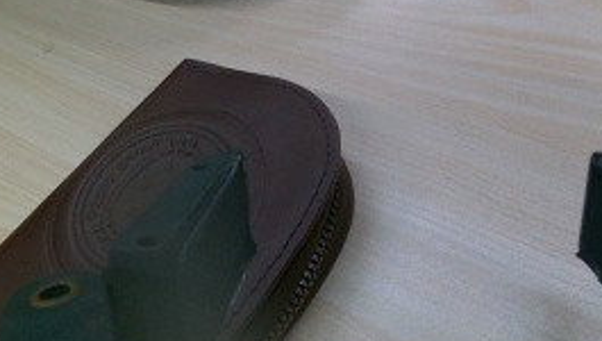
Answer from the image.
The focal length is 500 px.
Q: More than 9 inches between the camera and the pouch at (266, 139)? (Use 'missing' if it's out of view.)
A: No.
